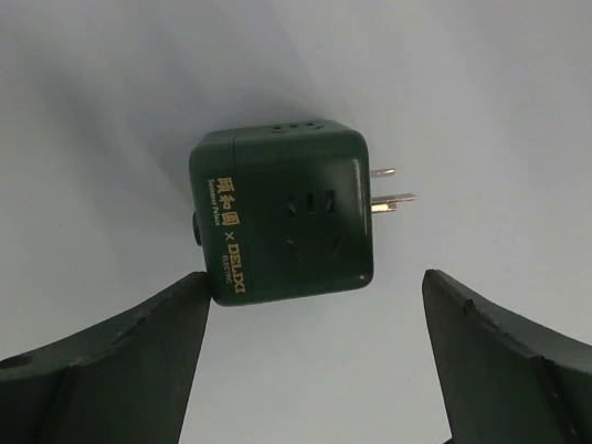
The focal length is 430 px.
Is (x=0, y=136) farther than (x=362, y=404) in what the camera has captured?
No

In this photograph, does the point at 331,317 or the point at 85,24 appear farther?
the point at 331,317

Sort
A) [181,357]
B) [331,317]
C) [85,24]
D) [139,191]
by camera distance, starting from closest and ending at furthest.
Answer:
[181,357], [85,24], [139,191], [331,317]

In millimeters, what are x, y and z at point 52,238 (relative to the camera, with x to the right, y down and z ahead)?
(-104, 7, 188)

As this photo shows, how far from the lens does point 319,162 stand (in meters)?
0.133

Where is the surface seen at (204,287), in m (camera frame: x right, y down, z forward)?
(-0.030, 0.021, 0.144)

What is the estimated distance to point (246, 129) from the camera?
0.548ft

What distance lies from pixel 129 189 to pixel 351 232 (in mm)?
99

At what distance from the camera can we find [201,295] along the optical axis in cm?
14.0

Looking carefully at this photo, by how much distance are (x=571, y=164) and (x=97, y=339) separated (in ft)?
0.686

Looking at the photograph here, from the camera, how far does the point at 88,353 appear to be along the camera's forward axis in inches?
3.16

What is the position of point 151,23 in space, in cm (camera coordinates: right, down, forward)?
(-5.4, -7.5, 16.5)

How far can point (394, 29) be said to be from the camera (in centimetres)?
17.2

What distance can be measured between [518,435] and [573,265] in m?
0.175

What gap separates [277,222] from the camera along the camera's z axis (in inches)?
5.40

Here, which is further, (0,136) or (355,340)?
(355,340)

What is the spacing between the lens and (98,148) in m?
0.178

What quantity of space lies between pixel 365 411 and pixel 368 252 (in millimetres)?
130

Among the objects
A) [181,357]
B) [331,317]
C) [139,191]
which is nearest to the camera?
[181,357]

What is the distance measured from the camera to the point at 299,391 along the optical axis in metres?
0.225

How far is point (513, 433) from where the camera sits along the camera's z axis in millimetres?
78

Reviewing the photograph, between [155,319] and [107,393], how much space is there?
2.4 centimetres

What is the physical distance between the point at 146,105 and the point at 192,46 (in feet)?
0.097
